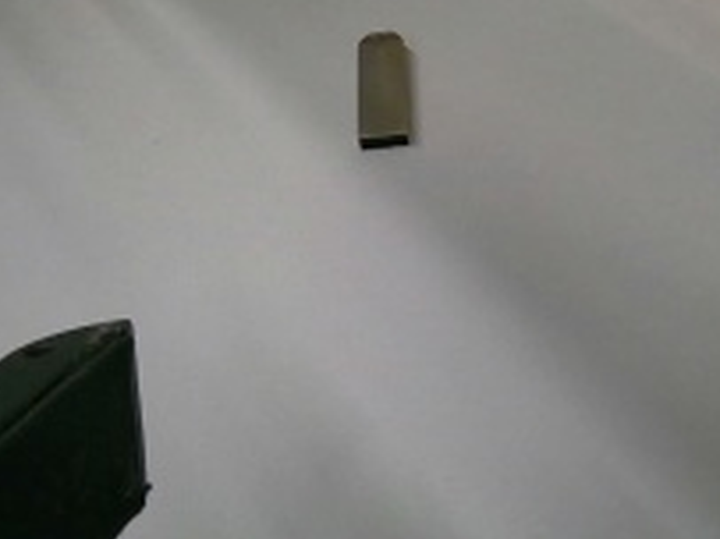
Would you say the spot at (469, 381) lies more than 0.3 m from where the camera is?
Nope.
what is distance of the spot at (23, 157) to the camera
About 20.7 cm from the camera.
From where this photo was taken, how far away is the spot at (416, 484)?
13.9 cm from the camera.
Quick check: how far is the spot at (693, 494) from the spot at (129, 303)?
About 12.2 cm apart.
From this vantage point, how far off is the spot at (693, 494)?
Somewhere near 12.8 cm.
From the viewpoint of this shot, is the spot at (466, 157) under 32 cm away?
Yep.
